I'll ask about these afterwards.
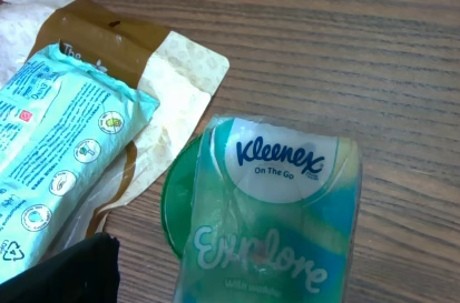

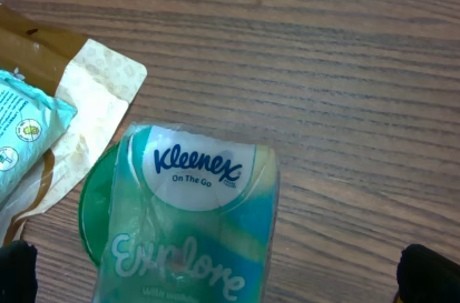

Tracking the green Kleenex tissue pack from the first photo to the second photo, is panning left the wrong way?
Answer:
No.
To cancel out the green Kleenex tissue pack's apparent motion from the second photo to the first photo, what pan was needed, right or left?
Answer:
Right.
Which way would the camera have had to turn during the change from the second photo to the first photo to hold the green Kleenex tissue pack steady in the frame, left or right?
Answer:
Right.
